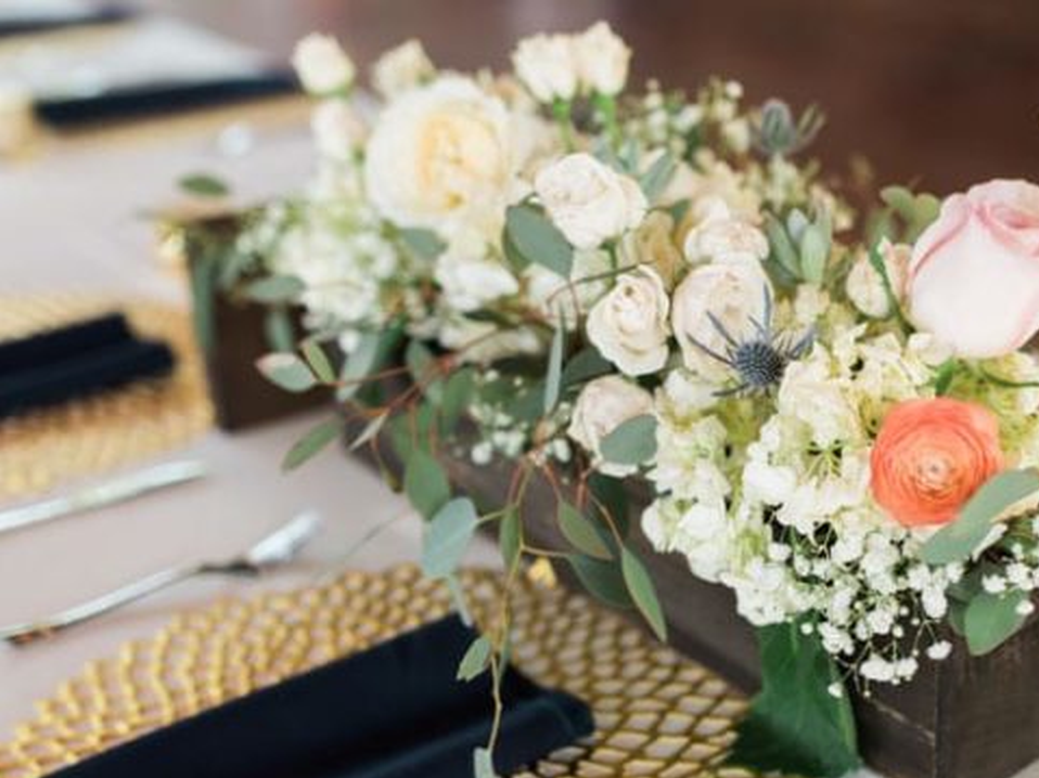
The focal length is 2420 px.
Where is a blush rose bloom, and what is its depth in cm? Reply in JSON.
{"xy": [992, 267], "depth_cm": 92.4}
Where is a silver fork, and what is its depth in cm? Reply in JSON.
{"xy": [168, 577], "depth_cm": 122.0}
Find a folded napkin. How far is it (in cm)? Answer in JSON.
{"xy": [159, 98], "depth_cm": 205.8}
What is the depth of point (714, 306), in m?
0.991
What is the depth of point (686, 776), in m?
1.053
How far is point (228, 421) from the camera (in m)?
1.396
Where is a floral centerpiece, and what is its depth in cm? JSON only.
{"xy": [760, 380], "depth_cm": 98.2}
